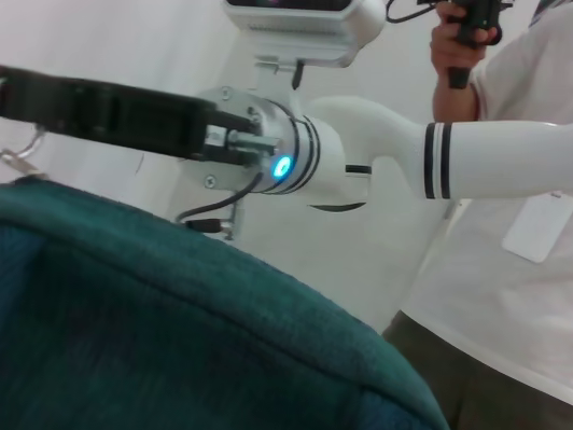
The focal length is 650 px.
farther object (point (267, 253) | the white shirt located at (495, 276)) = point (267, 253)
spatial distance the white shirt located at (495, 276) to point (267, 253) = 84 cm
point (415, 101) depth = 168 cm
